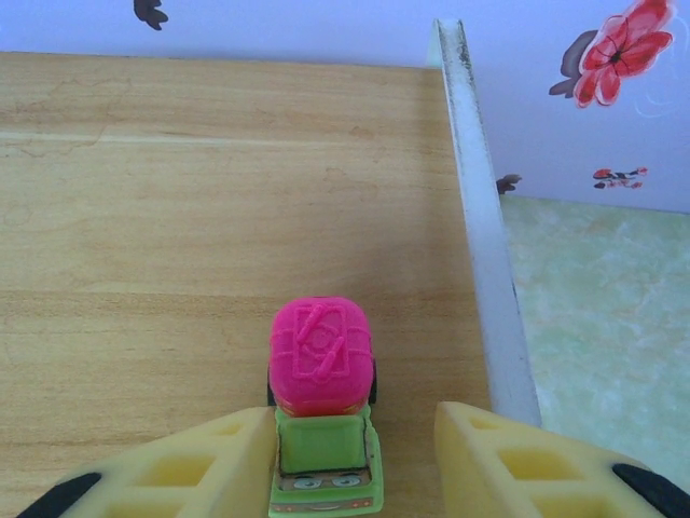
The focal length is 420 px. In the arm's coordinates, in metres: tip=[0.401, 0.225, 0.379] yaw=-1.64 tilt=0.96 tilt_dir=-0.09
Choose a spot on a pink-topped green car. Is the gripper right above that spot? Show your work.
Pink-topped green car: pixel (322, 410)
Spot straight below the gripper: (355, 424)
Error right in the image ≈ -0.007 m
Error up in the image ≈ 0.002 m
Image right, in the arm's axes = (cos(yaw), sin(yaw)) = (cos(-1.64), sin(-1.64)) = (-0.069, -0.998)
Image up, in the arm's axes = (-sin(yaw), cos(yaw)) = (0.998, -0.069)
Move = error right × image right + error up × image up = -0.007 × (-0.069, -0.998) + 0.002 × (0.998, -0.069) = (0.002, 0.007) m
Goal = tip + move = (0.401, 0.225) + (0.002, 0.007) = (0.403, 0.232) m
Length of the move = √(0.002² + 0.007²) = 0.007 m
Lined up (within 0.02 m)? 0.007 < 0.02, so yes
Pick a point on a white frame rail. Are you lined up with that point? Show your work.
White frame rail: pixel (480, 216)
Spot straight below the gripper: (355, 424)
Error right in the image ≈ 0.040 m
Error up in the image ≈ 0.062 m
Image right, in the arm's axes = (cos(yaw), sin(yaw)) = (cos(-1.64), sin(-1.64)) = (-0.069, -0.998)
Image up, in the arm's axes = (-sin(yaw), cos(yaw)) = (0.998, -0.069)
Move = error right × image right + error up × image up = 0.040 × (-0.069, -0.998) + 0.062 × (0.998, -0.069) = (0.059, -0.044) m
Goal = tip + move = (0.401, 0.225) + (0.059, -0.044) = (0.460, 0.181) m
Length of the move = √(0.059² + (-0.044)²) = 0.074 m
Lined up (within 0.02 m)? 0.074 ≥ 0.02, so no
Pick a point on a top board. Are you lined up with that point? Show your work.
Top board: pixel (163, 216)
Spot straight below the gripper: (355, 424)
Error right in the image ≈ -0.070 m
Error up in the image ≈ 0.078 m
Image right, in the arm's axes = (cos(yaw), sin(yaw)) = (cos(-1.64), sin(-1.64)) = (-0.069, -0.998)
Image up, in the arm's axes = (-sin(yaw), cos(yaw)) = (0.998, -0.069)
Move = error right × image right + error up × image up = -0.070 × (-0.069, -0.998) + 0.078 × (0.998, -0.069) = (0.083, 0.064) m
Goal = tip + move = (0.401, 0.225) + (0.083, 0.064) = (0.484, 0.289) m
Length of the move = √(0.083² + 0.064²) = 0.105 m
Lined up (within 0.02 m)? 0.105 ≥ 0.02, so no
